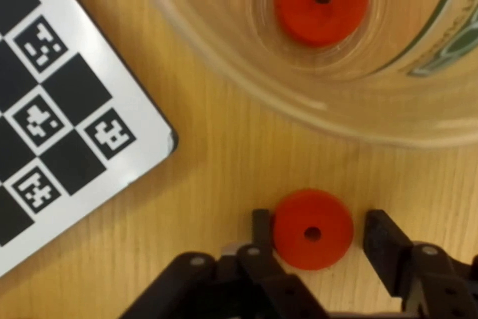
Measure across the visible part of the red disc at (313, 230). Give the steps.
Actual size ≈ 3.7 cm
Edge pixels: (313, 188), (313, 270)
Apparent size = 270 − 188 = 82 px
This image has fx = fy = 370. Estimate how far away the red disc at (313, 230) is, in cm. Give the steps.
Depth = focal length × actual size ÷ apparent size = 370 × 3.7 ÷ 82 = 16.7 cm
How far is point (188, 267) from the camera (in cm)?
11.3
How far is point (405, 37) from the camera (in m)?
0.153
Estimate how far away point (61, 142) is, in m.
0.143
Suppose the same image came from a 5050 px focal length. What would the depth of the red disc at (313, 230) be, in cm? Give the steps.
Depth = focal length × actual size ÷ apparent size = 5050 × 3.7 ÷ 82 = 227.9 cm
